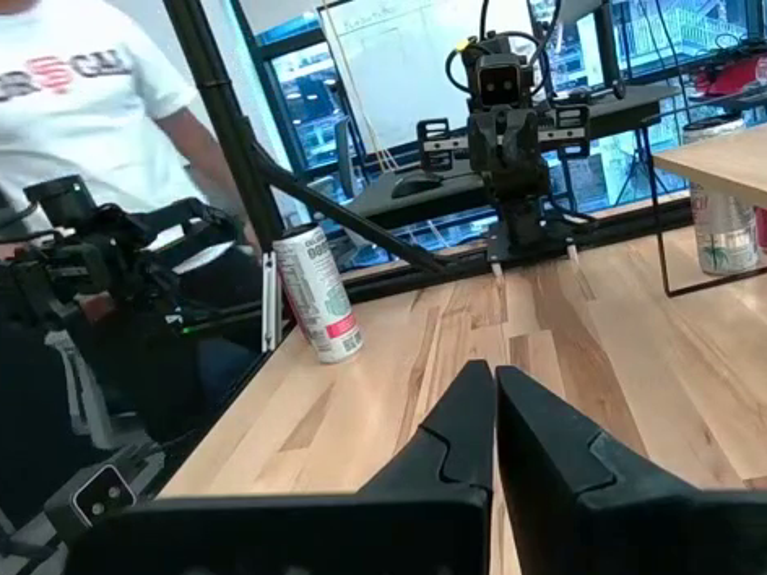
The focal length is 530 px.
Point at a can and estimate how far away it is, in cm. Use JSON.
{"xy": [307, 268], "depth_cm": 57.3}
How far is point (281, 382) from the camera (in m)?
0.610
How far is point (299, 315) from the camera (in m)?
0.605
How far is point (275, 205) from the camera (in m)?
0.763
